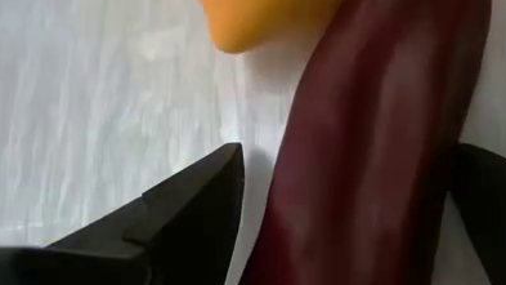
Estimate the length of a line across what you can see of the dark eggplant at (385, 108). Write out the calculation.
Actual size ≈ 3.9 cm
Edges: (300, 82), (460, 132)
Size in pixels = sqrt((460 - 300)^2 + (132 - 82)^2) = 168 px
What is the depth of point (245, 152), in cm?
12.3
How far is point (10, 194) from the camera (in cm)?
12.9
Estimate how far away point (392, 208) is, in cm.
8.0
